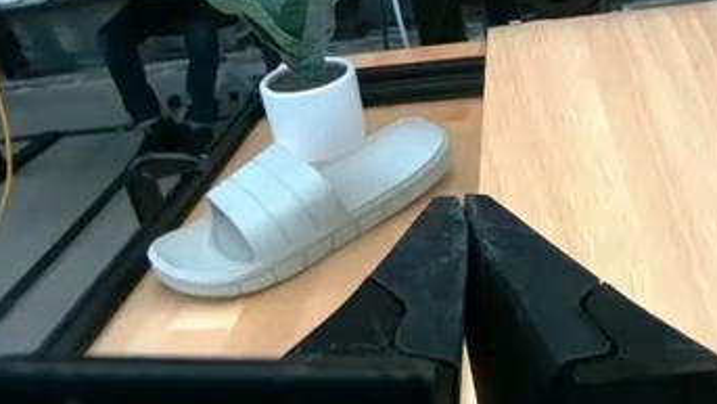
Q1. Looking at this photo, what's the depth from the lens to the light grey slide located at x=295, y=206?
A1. About 50.3 cm.

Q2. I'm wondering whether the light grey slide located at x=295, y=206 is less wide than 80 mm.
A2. No.

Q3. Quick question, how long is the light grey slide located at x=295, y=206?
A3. About 25.5 cm.

